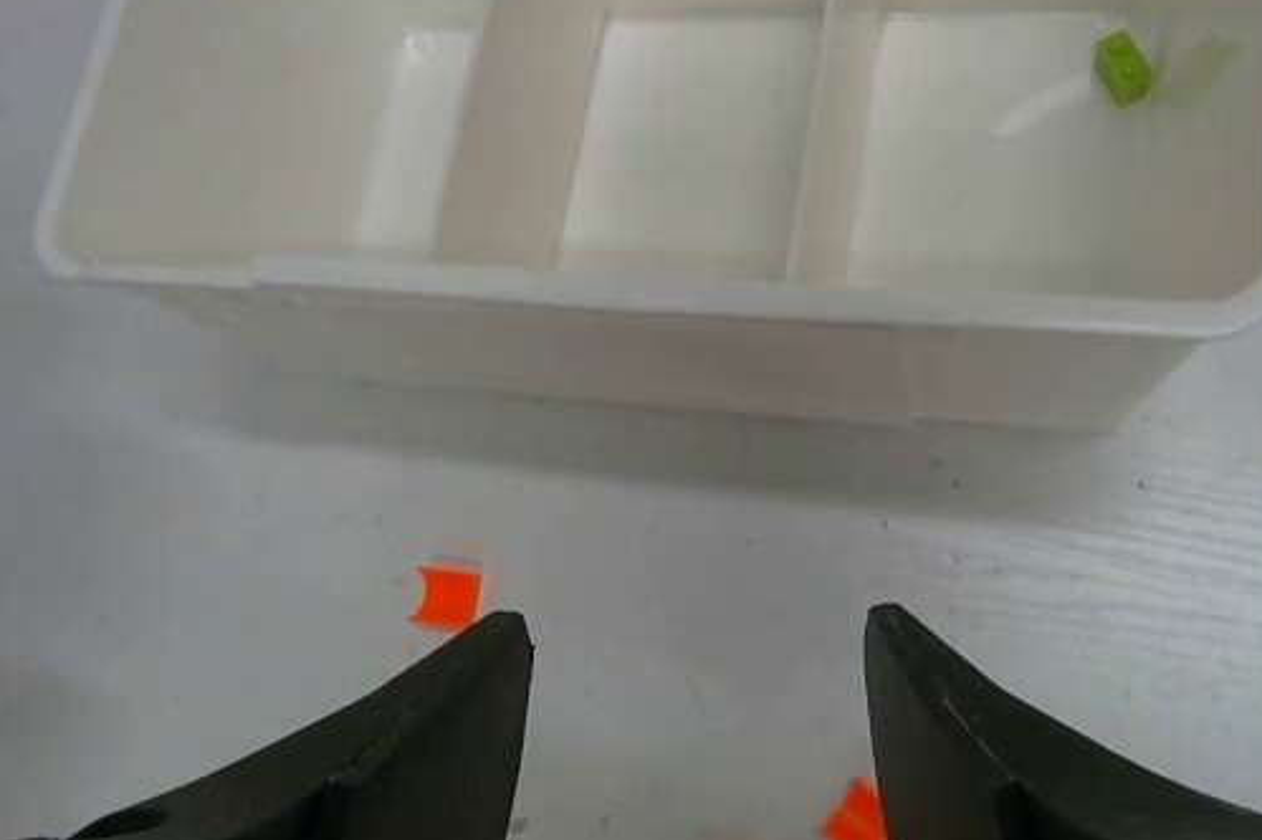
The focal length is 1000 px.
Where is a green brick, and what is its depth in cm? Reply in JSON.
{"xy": [1121, 64], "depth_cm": 26.0}
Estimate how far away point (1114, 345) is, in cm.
17.4
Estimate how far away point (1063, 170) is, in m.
0.268
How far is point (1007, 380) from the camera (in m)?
0.210
